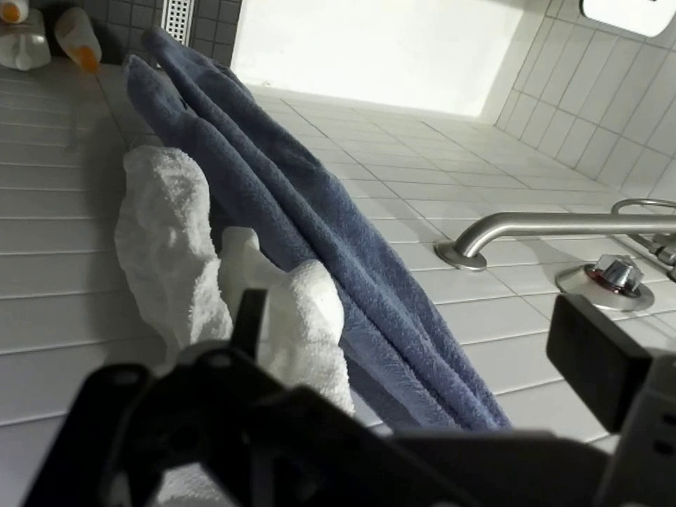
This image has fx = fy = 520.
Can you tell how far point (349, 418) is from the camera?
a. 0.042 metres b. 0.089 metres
b
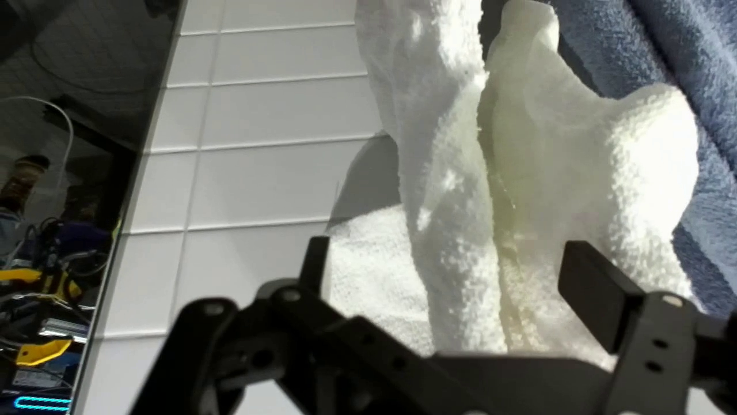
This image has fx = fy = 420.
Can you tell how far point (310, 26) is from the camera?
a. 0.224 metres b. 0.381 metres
b
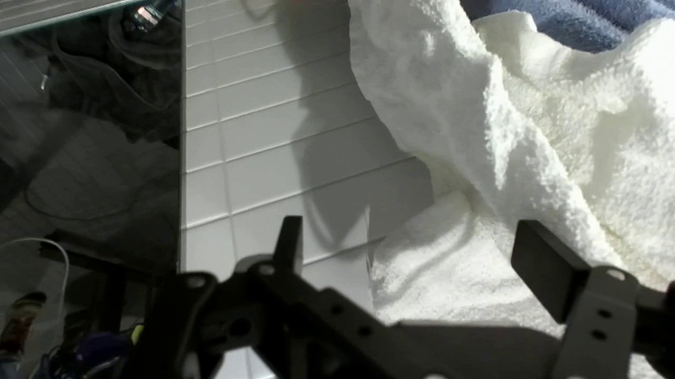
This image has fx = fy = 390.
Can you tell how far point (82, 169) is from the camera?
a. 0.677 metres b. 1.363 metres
b
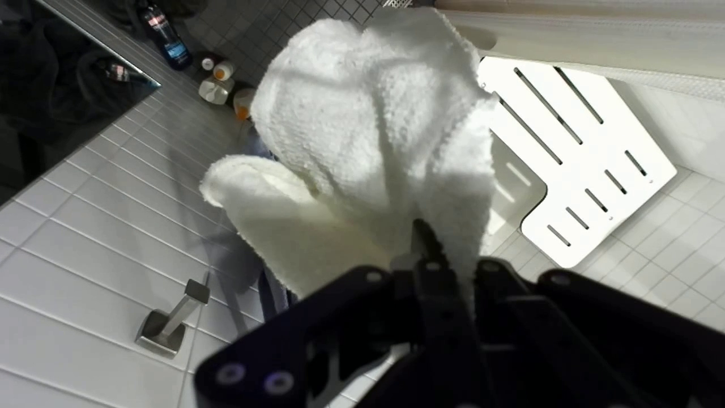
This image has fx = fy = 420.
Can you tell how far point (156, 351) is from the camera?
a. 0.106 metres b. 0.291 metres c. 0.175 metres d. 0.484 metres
d
